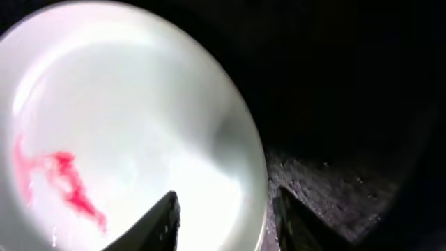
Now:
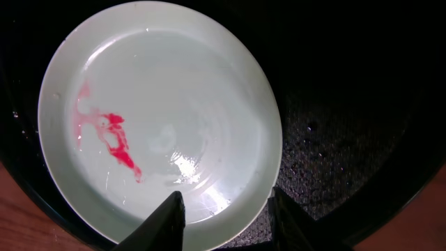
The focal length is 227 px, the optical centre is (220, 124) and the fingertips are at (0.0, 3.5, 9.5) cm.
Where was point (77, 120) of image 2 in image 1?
[20, 168]
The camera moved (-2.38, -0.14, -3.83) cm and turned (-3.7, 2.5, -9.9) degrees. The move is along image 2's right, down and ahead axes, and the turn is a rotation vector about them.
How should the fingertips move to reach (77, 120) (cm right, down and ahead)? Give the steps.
Same point in image 1: (20, 168)
Lens distortion: small
Without the rotation = (20, 168) rotated by (3.7, -2.5, 9.9) degrees = (-1, 118)
Disparity in x = -1 - 77 = -78 px
Pixels from centre = -1 - 220 = -221 px
Depth = (focal length * move right - pixels from centre * move ahead) / disparity = (227 * (-2.38) - (-221) * (-3.83)) / (-78) = (-540.26 - 846.43) / (-78) = -1386.69 / (-78) = 17.8 cm
Right of the camera ≈ -11.4 cm
Down from the camera ≈ -0.3 cm
From the fingertips = (right, down, depth) - fingertips = (-11.4, -0.3, 17.8) - (0.0, 3.5, 9.5) = (-11.4, -3.8, 8.3) cm
Would closing now pinch that exact spot? no
